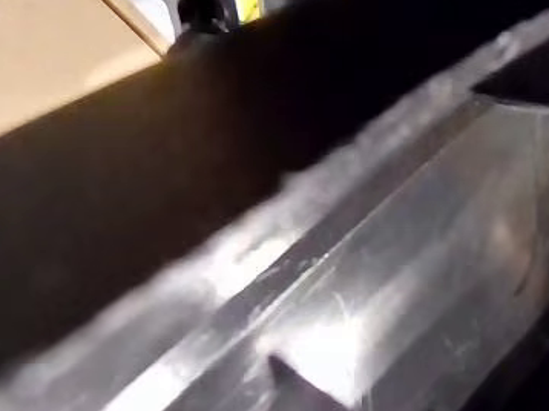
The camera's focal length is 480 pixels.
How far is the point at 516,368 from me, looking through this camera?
I'd estimate 17.5 centimetres.
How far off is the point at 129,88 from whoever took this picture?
Roughly 7.1 centimetres.
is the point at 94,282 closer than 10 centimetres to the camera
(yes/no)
Yes
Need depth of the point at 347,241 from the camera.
10.6 centimetres, roughly.
